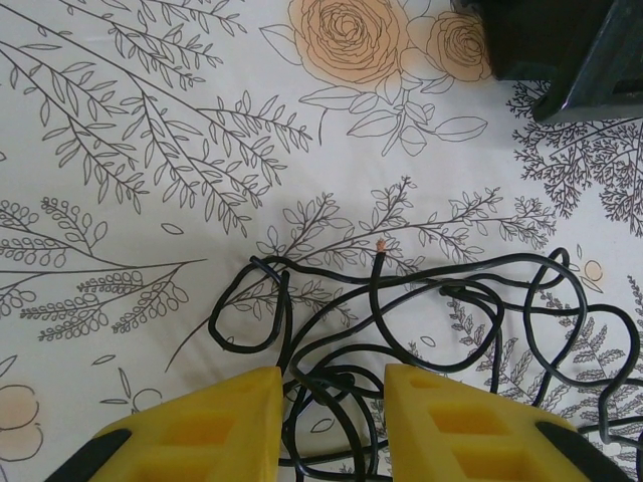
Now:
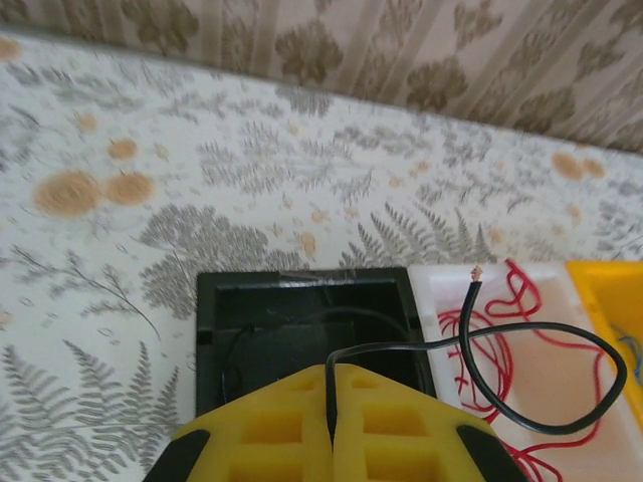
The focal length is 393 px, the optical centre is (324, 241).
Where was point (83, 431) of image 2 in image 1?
out of view
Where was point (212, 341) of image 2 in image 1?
out of view
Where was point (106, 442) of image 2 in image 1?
out of view
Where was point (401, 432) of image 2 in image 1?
on the gripper
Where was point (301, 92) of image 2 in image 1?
out of view
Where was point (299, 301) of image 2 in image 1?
out of view
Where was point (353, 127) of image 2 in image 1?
out of view
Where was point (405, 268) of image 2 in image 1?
out of view
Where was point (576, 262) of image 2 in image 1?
out of view
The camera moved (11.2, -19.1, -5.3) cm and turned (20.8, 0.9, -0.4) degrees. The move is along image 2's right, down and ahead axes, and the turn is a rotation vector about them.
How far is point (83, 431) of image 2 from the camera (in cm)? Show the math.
Match in image 1: out of view, so can't triangulate
Depth by eye ~ 22.0 cm
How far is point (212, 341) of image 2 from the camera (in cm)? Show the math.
Match in image 1: out of view, so can't triangulate
Depth by eye ~ 18.5 cm
